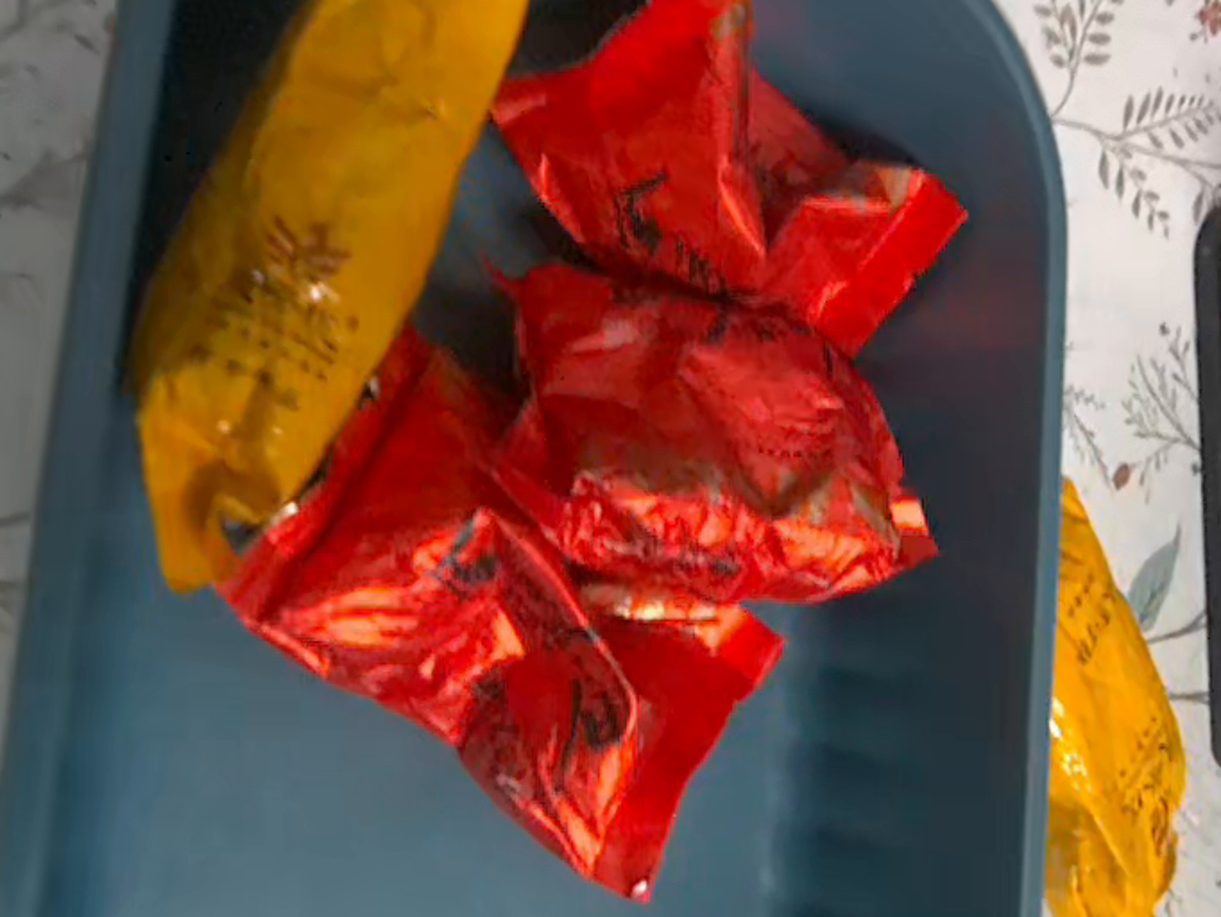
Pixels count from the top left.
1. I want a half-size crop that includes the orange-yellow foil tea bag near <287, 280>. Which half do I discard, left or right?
right
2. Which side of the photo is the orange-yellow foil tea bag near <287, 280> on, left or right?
left
